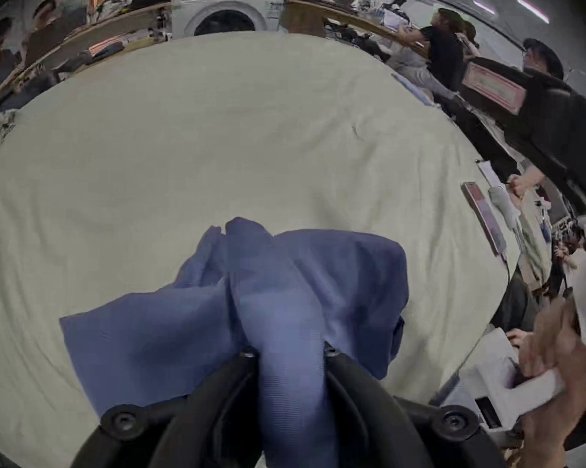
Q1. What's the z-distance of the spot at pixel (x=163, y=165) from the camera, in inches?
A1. 7.4 inches

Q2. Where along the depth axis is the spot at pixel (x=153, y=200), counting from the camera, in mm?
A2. 170 millimetres

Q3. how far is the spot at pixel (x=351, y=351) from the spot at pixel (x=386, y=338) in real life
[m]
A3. 0.029 metres

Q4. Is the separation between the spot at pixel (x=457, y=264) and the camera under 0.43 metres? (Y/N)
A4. Y

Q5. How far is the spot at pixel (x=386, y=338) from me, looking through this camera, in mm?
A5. 133 millimetres

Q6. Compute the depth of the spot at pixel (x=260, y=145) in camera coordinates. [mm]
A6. 232 millimetres

